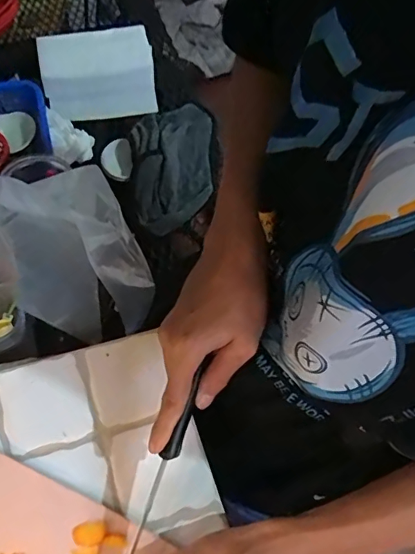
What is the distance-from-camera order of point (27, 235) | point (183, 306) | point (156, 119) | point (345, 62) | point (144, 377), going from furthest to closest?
point (156, 119) > point (27, 235) > point (144, 377) > point (183, 306) > point (345, 62)

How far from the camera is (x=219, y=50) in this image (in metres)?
1.296

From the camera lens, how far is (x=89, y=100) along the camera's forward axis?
805 millimetres

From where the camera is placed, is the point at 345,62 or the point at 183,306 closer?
the point at 345,62

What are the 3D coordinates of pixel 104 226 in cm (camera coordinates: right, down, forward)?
(-11.4, -5.4, 49.9)

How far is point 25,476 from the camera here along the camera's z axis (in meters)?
0.364

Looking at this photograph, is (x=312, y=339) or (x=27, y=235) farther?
(x=27, y=235)

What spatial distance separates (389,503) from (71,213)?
0.387 m

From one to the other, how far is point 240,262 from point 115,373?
6.41 inches

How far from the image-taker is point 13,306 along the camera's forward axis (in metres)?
0.446

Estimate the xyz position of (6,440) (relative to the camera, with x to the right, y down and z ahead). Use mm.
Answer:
(-176, 143, 375)

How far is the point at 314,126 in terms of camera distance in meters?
0.268

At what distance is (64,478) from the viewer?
37.1cm

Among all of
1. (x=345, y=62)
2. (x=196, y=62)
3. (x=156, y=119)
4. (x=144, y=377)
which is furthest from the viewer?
(x=196, y=62)

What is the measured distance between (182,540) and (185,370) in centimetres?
14.8

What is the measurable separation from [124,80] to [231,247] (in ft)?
1.994

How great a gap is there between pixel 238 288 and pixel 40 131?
0.548 m

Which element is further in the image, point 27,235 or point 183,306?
point 27,235

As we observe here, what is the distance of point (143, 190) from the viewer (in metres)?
0.711

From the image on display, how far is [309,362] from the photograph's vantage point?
1.045 feet

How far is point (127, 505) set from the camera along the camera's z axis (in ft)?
1.198

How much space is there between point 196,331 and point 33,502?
0.202 m

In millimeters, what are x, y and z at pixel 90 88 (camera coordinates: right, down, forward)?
(-207, -323, 812)
